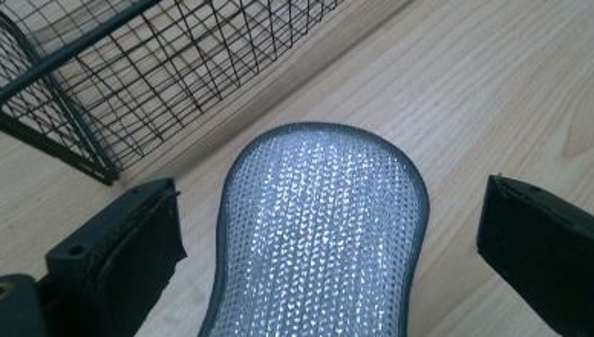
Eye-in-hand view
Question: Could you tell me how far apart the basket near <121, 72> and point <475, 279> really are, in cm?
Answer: 22.8 cm

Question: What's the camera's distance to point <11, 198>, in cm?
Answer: 18.6 cm

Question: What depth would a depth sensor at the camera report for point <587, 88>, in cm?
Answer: 18.7 cm

